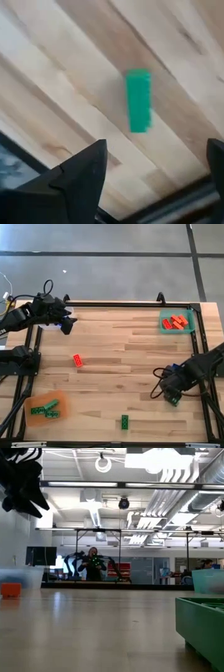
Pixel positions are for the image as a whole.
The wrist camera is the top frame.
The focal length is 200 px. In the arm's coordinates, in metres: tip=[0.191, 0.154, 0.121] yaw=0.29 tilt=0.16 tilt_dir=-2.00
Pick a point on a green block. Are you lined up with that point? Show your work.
Green block: pixel (137, 100)
Going straight down, the gripper lands at: (162, 73)
Error right in the image ≈ -0.025 m
Error up in the image ≈ -0.020 m
Image right, in the arm's axes = (cos(yaw), sin(yaw)) = (cos(0.29), sin(0.29)) = (0.958, 0.286)
Image up, in the arm's axes = (-sin(yaw), cos(yaw)) = (-0.286, 0.958)
Move = error right * image right + error up * image up = -0.025 * (0.958, 0.286) + (-0.020) * (-0.286, 0.958) = (-0.018, -0.026) m
Target = tip + move = (0.191, 0.154) + (-0.018, -0.026) = (0.173, 0.128) m
Distance to move = sqrt((-0.018)^2 + (-0.026)^2) = 0.032 m
Lined up (within 0.02 m)? 0.032 >= 0.02, so no
